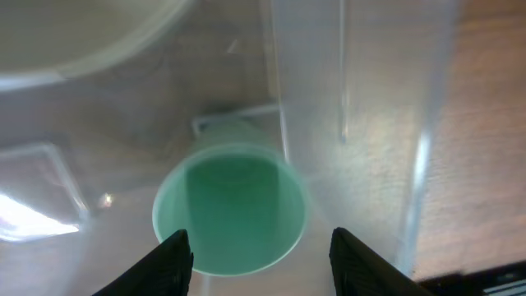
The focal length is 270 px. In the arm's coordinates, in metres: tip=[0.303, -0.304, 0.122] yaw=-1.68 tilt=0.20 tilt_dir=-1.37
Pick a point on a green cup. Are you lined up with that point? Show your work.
Green cup: at (233, 160)
Spot straight below the gripper: (232, 129)
Gap right in the picture ≈ -0.001 m
Gap up in the picture ≈ -0.023 m
Picture right, in the arm's axes = (cos(yaw), sin(yaw)) = (cos(-1.68), sin(-1.68)) = (-0.109, -0.994)
Picture up, in the arm's axes = (-sin(yaw), cos(yaw)) = (0.994, -0.109)
Move = gap right × picture right + gap up × picture up = -0.001 × (-0.109, -0.994) + (-0.023) × (0.994, -0.109) = (-0.023, 0.004) m
Goal = tip + move = (0.303, -0.304) + (-0.023, 0.004) = (0.280, -0.300) m
Distance to move = √((-0.023)² + 0.004²) = 0.023 m
Lined up (within 0.02 m)? 0.023 ≥ 0.02, so no
